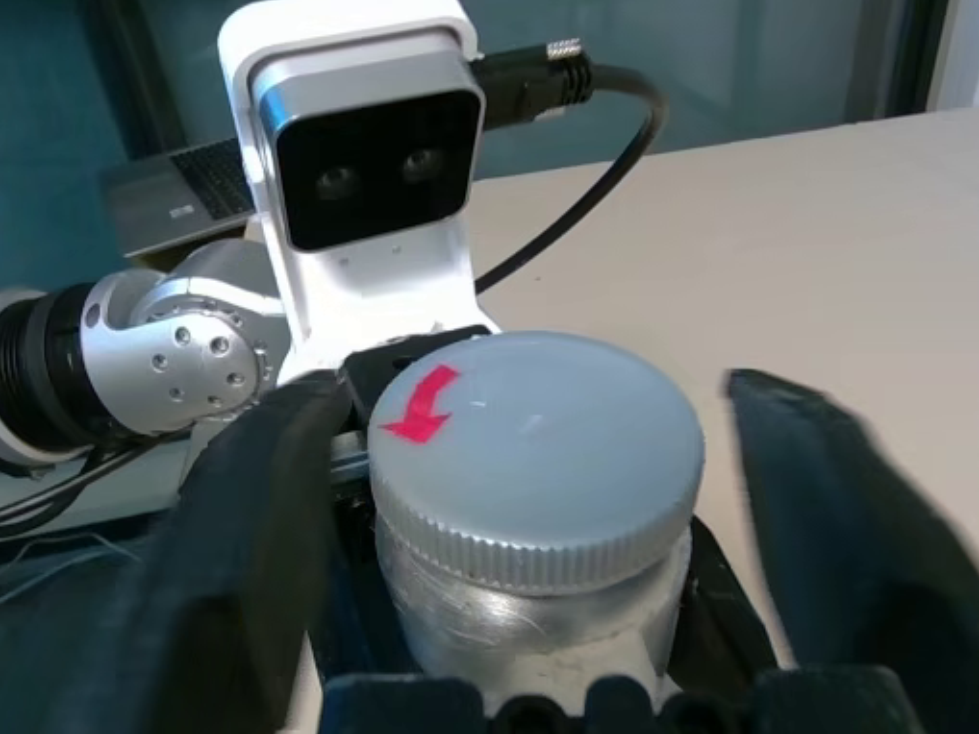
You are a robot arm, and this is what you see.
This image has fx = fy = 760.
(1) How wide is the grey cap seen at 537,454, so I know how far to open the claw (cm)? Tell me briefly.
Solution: A grasp on the grey cap seen at 537,454 requires a jaw opening of about 5.0cm.
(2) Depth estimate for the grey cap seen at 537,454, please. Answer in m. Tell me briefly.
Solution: The grey cap seen at 537,454 sits 0.115m from the camera.
